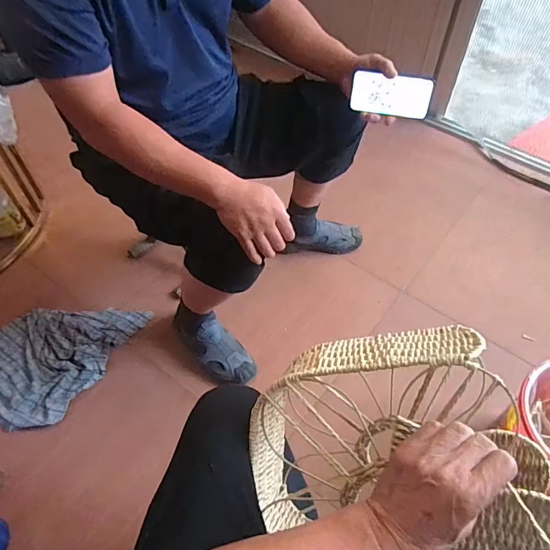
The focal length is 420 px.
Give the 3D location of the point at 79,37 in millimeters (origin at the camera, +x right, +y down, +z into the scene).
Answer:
(-275, -334, 648)

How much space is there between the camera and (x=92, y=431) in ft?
3.088

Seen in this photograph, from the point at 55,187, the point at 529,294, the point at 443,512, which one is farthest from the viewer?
the point at 55,187

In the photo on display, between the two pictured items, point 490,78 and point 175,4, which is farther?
point 490,78

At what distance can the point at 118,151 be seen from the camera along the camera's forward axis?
2.179ft

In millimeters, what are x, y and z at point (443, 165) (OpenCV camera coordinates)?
(603, -386, 1499)

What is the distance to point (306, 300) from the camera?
46.17 inches

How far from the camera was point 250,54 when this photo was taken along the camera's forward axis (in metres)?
1.985

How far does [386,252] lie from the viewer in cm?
129.5

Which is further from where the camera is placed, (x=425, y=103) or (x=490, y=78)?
(x=490, y=78)

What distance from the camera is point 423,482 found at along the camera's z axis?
1.085ft

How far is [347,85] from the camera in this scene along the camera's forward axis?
889mm

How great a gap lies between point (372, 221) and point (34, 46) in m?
1.018

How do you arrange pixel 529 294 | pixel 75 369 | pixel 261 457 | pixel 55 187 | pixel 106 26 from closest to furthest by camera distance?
pixel 261 457, pixel 106 26, pixel 75 369, pixel 529 294, pixel 55 187

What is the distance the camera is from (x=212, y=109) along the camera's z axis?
0.878m

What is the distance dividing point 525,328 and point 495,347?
96 mm

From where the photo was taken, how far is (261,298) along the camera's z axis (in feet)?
3.767

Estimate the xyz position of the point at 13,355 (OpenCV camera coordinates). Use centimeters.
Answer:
(-64.5, 20.4, 106.3)

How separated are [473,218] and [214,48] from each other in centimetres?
93.7

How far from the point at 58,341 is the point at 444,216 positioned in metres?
1.196

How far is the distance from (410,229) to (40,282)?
113.7 cm

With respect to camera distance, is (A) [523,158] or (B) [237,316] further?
(A) [523,158]

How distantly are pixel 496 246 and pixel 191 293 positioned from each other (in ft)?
3.074
